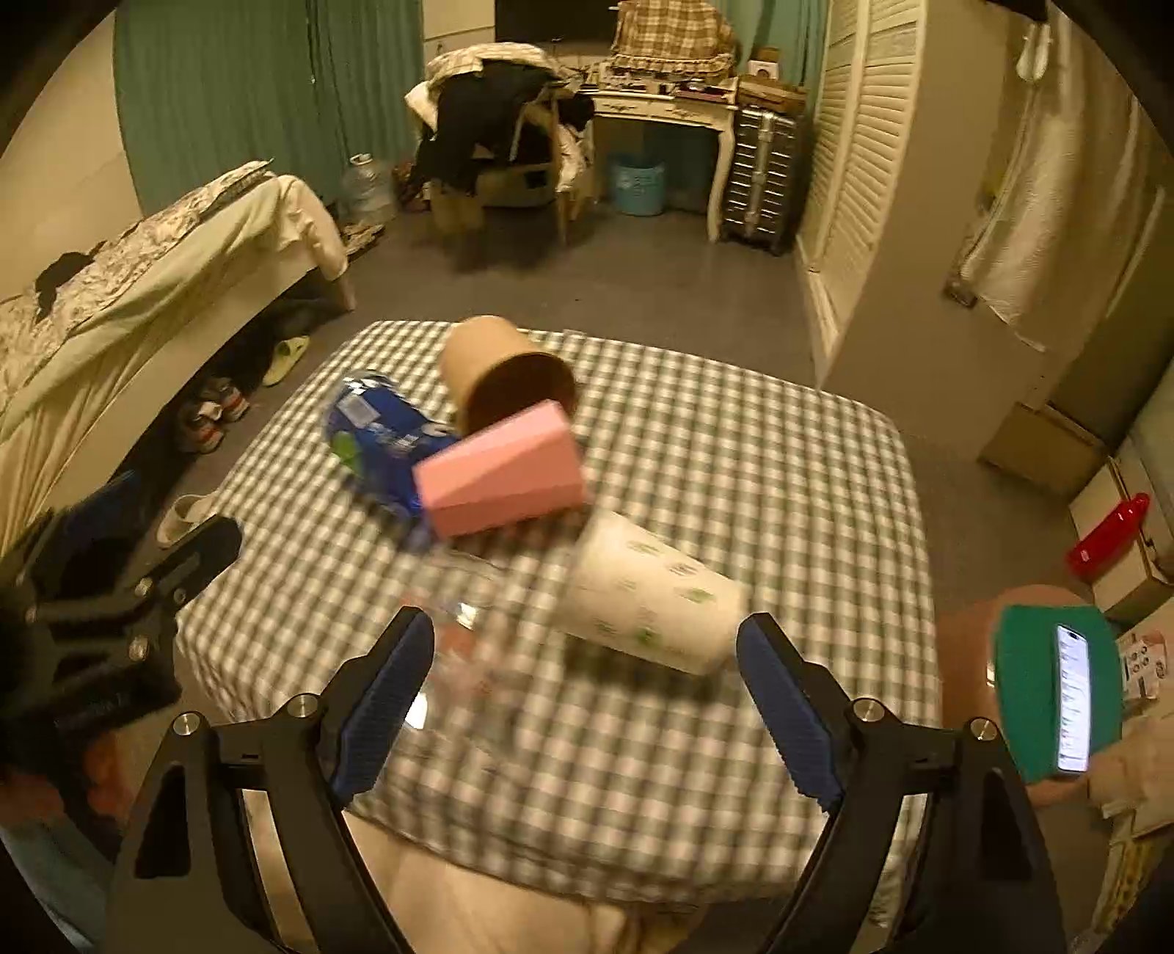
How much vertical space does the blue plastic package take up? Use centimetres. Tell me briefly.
I'd say 6.5 centimeters.

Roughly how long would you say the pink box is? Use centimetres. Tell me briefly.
Maybe 9.7 centimeters.

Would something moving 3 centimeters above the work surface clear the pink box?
no

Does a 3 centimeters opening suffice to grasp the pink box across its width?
no

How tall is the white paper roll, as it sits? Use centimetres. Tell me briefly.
It's 6.6 centimeters tall.

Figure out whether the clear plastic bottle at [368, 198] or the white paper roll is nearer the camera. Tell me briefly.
The closer one is the white paper roll.

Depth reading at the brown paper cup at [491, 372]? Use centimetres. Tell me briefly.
Looks like 28.3 centimeters.

